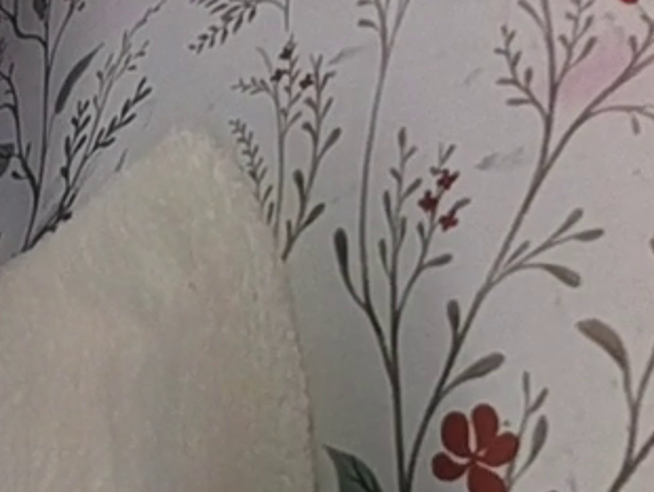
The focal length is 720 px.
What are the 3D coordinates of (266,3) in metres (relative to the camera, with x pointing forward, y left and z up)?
(0.186, 0.015, 0.065)

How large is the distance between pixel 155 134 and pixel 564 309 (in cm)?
12.2

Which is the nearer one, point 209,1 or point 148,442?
point 148,442

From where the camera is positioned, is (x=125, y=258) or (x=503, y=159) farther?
(x=125, y=258)

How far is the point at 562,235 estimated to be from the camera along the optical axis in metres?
0.12

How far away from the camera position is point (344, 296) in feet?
0.45

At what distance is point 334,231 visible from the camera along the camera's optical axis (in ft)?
0.47

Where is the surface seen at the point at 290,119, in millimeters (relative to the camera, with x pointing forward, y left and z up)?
(164, 8, 29)

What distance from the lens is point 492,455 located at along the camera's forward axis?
11.0 centimetres

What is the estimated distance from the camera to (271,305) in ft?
0.46

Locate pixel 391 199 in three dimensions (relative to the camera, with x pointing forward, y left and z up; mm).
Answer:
(140, -13, 9)

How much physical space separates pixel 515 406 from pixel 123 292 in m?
0.09

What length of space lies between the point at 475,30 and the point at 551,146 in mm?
34

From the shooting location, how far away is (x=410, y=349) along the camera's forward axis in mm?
126

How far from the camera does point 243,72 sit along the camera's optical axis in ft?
0.59

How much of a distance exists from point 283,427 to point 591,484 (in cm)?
5.6

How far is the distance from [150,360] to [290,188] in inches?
1.86

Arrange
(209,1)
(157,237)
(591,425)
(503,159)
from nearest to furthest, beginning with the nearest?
1. (591,425)
2. (503,159)
3. (157,237)
4. (209,1)

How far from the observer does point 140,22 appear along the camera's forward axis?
0.22 m

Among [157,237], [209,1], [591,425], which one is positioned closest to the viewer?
[591,425]

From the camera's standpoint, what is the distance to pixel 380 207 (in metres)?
0.14

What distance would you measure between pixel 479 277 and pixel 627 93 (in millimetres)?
43

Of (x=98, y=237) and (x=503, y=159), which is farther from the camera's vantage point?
(x=98, y=237)
